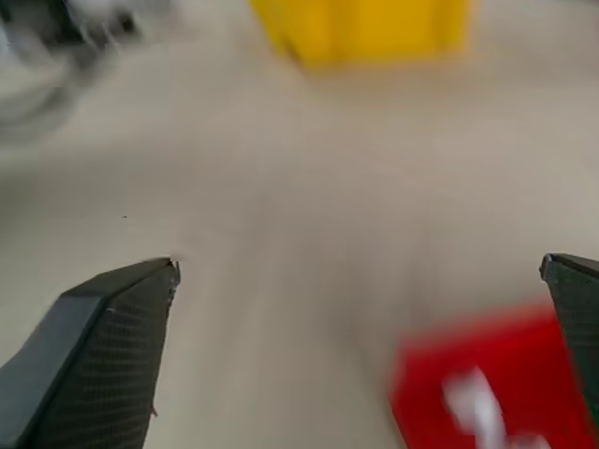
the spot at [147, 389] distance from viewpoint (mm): 87
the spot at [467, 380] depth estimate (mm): 211
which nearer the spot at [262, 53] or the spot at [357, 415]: spot at [357, 415]
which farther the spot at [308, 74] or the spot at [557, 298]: spot at [308, 74]
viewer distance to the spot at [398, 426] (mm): 204
